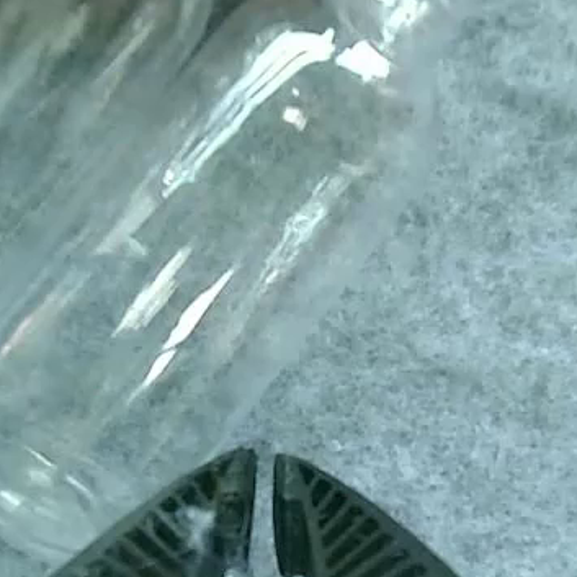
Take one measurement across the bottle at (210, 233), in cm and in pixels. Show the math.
True size ≈ 4.9 cm
Endpoints: (123, 159), (315, 322)
Size in the image = √((315 - 123)² + (322 - 159)²) = 252 px
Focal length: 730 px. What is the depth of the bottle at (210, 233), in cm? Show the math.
Depth = focal length × true size / size in the image = 730 × 4.9 / 252 = 14.2 cm
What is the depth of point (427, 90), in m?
0.143
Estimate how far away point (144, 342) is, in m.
0.138
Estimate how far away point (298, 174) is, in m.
0.141
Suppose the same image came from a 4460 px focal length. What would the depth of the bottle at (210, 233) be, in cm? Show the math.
Depth = focal length × true size / size in the image = 4460 × 4.9 / 252 = 86.7 cm
